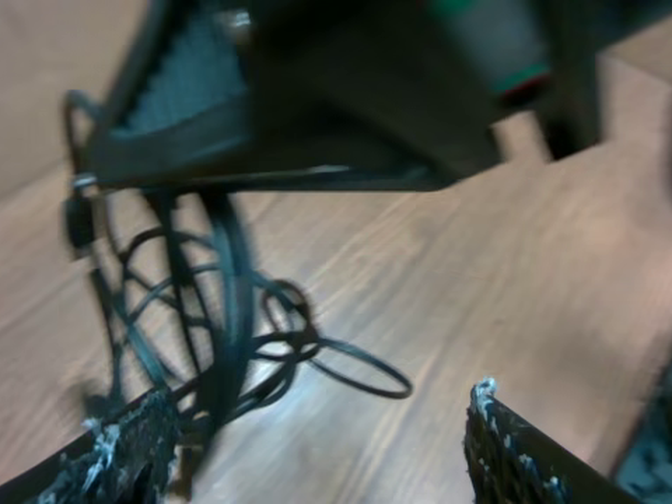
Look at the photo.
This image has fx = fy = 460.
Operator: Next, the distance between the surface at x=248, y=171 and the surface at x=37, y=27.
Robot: 56.9 cm
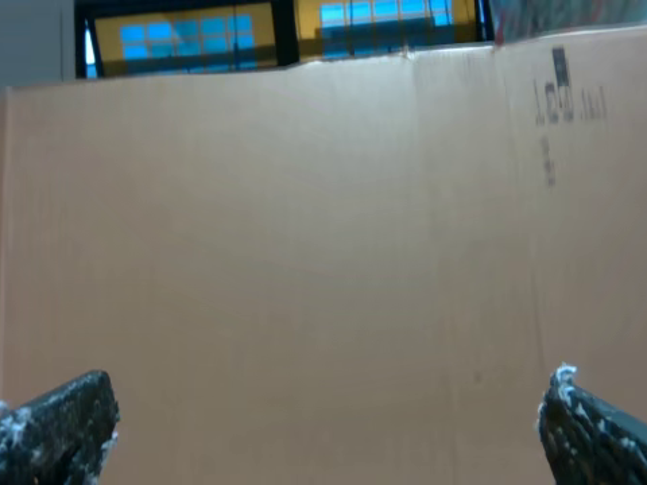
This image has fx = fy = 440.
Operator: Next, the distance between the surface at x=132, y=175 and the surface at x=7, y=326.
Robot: 30.0 cm
